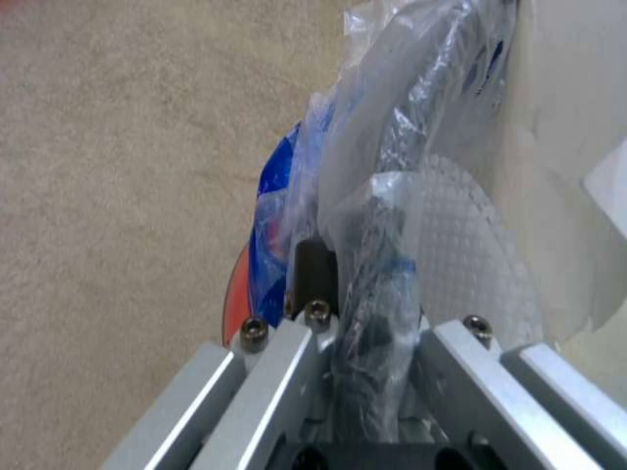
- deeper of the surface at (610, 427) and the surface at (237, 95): the surface at (237, 95)
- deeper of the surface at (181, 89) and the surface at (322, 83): the surface at (322, 83)
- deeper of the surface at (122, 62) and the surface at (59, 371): the surface at (122, 62)
